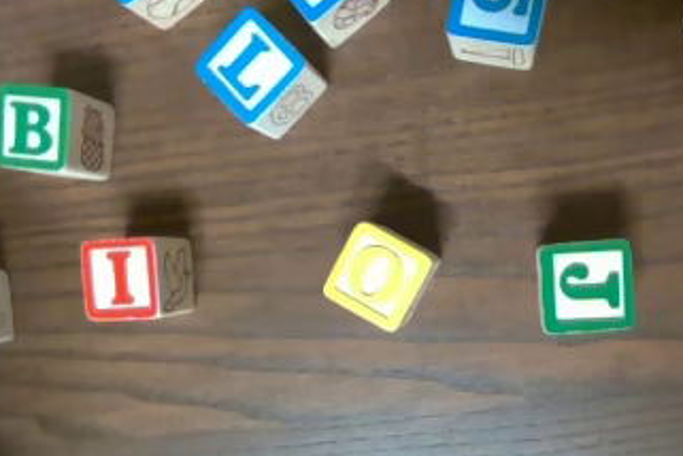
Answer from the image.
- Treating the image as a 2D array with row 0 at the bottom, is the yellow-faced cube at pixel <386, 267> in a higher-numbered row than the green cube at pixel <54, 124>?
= no
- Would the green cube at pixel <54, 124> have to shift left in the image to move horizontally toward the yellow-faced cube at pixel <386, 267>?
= no
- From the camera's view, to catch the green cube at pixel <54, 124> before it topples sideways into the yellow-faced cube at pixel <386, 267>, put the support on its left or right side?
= right
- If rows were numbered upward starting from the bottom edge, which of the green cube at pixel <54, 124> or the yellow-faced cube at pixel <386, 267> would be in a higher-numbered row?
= the green cube
